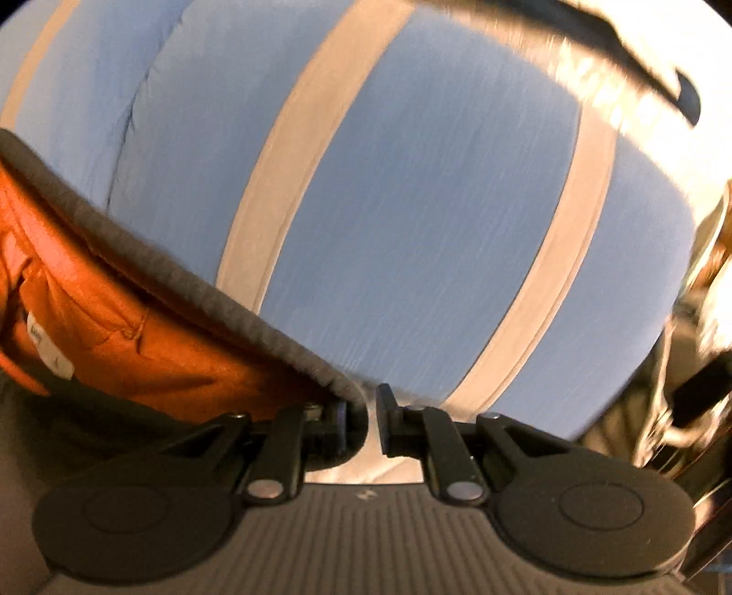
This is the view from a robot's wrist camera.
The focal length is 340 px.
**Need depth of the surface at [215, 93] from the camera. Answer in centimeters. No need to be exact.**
roughly 20 centimeters

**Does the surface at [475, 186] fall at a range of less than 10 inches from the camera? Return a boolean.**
true

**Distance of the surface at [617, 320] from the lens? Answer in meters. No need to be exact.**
roughly 0.22 meters

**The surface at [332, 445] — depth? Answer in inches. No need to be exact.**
roughly 3 inches

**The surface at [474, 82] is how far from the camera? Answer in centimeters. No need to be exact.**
roughly 18 centimeters

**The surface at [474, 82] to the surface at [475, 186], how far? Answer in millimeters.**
roughly 77 millimeters

